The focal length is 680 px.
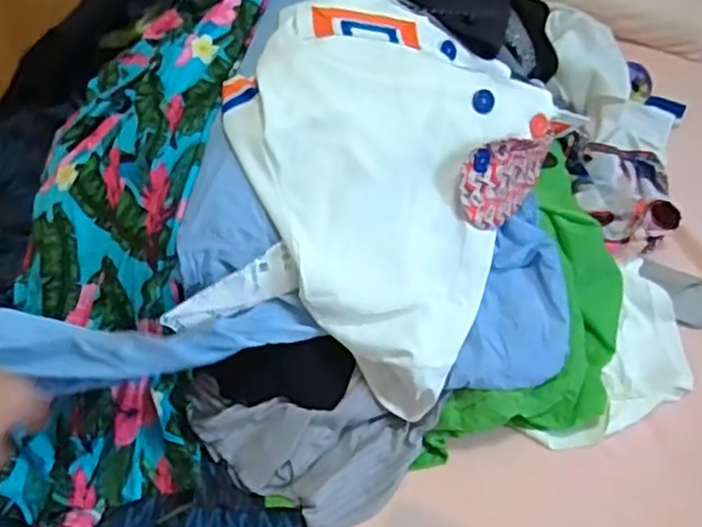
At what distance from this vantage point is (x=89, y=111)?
75.1 centimetres

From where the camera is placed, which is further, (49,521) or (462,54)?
(462,54)

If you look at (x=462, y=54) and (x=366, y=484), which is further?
(x=462, y=54)

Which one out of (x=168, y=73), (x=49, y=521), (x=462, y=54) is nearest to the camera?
(x=49, y=521)

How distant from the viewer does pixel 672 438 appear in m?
0.771

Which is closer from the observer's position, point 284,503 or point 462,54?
point 284,503

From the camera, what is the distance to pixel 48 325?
0.590m

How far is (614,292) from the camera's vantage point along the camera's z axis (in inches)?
34.27

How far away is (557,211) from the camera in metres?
0.849

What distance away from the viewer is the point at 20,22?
1776 mm

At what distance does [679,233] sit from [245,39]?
0.677 meters

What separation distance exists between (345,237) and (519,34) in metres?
0.542

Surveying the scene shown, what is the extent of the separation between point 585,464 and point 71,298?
57.2cm

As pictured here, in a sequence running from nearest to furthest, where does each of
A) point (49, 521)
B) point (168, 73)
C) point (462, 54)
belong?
point (49, 521)
point (168, 73)
point (462, 54)

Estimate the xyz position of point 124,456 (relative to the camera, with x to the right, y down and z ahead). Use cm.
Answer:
(-23.0, 19.7, 67.4)

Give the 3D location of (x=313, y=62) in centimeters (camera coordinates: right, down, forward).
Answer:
(-3.9, -20.1, 69.8)

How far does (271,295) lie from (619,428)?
42.8cm

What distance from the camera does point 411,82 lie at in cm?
72.0

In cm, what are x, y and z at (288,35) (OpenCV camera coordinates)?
(-6.8, -23.9, 72.9)

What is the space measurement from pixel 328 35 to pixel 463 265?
0.928 feet

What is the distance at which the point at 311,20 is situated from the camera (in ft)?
2.484

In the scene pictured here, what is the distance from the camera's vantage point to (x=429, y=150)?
2.314 feet

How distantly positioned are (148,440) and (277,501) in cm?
14.6
